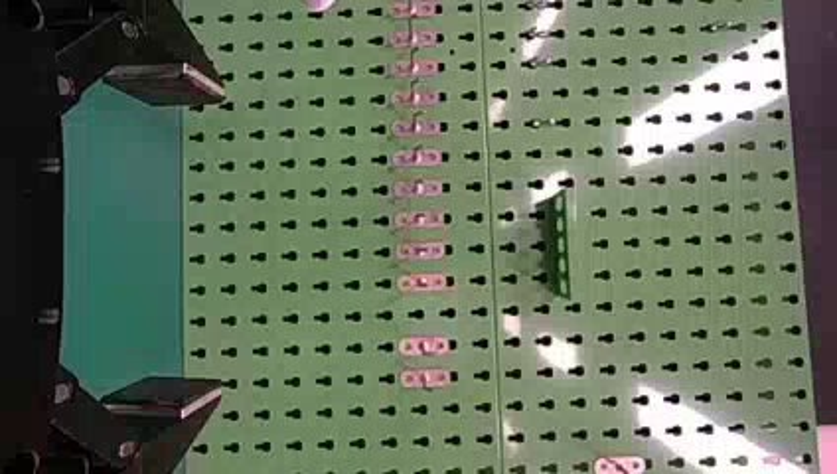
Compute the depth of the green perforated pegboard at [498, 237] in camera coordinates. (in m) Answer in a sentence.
Looking through the camera, the green perforated pegboard at [498, 237] is about 0.682m away.
